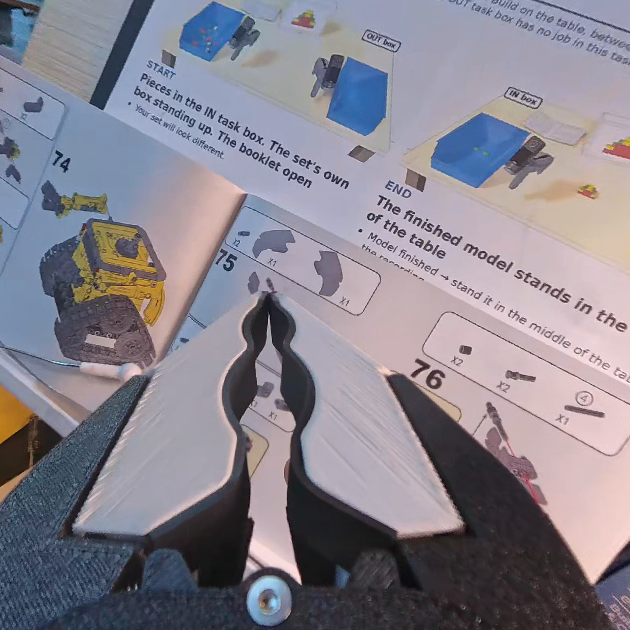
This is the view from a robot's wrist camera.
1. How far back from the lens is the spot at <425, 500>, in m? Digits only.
0.069
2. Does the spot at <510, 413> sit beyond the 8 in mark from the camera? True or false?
false
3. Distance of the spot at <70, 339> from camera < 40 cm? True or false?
true
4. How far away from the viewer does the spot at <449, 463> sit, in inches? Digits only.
3.0
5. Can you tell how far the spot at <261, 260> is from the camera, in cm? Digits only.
17.3
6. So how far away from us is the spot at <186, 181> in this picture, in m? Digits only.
0.175
